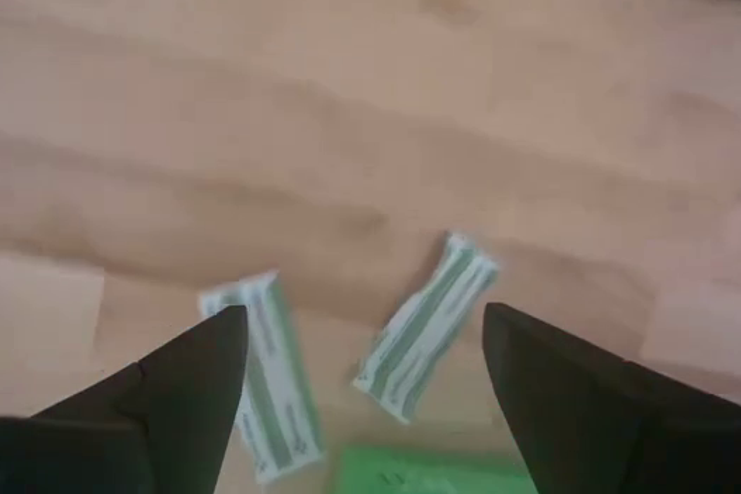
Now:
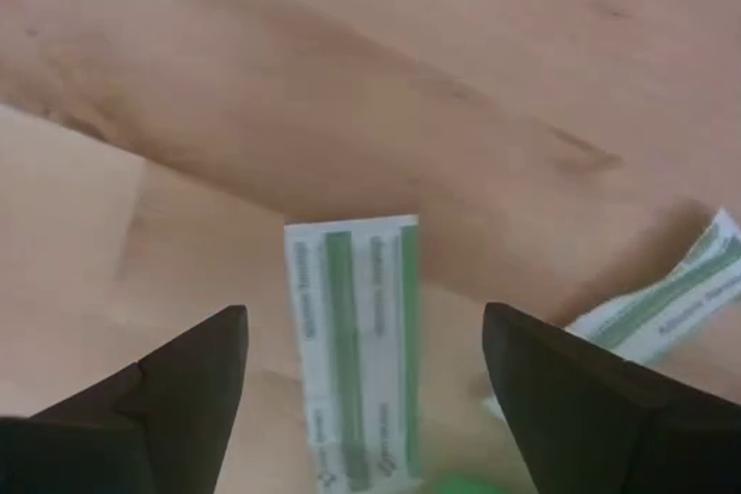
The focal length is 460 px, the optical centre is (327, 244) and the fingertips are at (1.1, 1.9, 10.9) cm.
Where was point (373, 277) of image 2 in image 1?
[259, 315]
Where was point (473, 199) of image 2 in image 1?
[308, 255]
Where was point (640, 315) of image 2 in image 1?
[432, 305]
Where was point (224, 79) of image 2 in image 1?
[147, 217]
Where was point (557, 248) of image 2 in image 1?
[368, 273]
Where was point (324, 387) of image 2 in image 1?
[244, 397]
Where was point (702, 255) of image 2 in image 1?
[447, 263]
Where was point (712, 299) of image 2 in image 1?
[469, 287]
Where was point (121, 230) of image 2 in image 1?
[93, 316]
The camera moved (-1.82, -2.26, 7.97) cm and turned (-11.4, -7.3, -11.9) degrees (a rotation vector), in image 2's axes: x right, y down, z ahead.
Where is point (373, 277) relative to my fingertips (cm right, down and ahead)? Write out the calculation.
In image 1: (259, 315)
Lens distortion: small
With the camera's turn undone = (259, 315) rotated by (11.4, 7.3, 11.9) degrees = (315, 214)
Shift in y = 214 − 277 = -63 px
Pixels from centre = 214 − 244 = -30 px
Depth = (focal length × move down − pixels from centre × move ahead) ÷ shift = (460 × (-2.26) − (-30) × 7.97) ÷ (-63) = (-1039.6 − (-239.1)) ÷ (-63) = -800.5 ÷ (-63) = 12.7 cm
Right of the camera = (x − centre x) × depth ÷ focal length = (373 − 327) × 12.7 ÷ 460 = 1.3 cm
Down from the camera = (y − centre y) × depth ÷ focal length = (277 − 244) × 12.7 ÷ 460 = 0.9 cm
From the fingertips = (right, down, depth) − fingertips = (1.3, 0.9, 12.7) − (1.1, 1.9, 10.9) = (0.2, -1.0, 1.8) cm
Between the fingers? no
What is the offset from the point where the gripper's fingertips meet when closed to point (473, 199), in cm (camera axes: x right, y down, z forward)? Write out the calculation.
In image 1: (308, 255)
Lens distortion: small
With the camera's turn undone = (308, 255) rotated by (11.4, 7.3, 11.9) degrees = (374, 165)
Shift in x = 374 − 473 = -99 px
Pixels from centre = 374 − 327 = 47 px
Depth = (focal length × move right − pixels from centre × move ahead) ÷ shift = (460 × (-1.82) − 47 × 7.97) ÷ (-99) = (-837.2 − 374.59) ÷ (-99) = -1211.79 ÷ (-99) = 12.2 cm
Right of the camera = (x − centre x) × depth ÷ focal length = (473 − 327) × 12.2 ÷ 460 = 3.9 cm
Down from the camera = (y − centre y) × depth ÷ focal length = (199 − 244) × 12.2 ÷ 460 = -1.2 cm
From the fingertips = (right, down, depth) − fingertips = (3.9, -1.2, 12.2) − (1.1, 1.9, 10.9) = (2.8, -3.1, 1.3) cm
Between the fingers? no
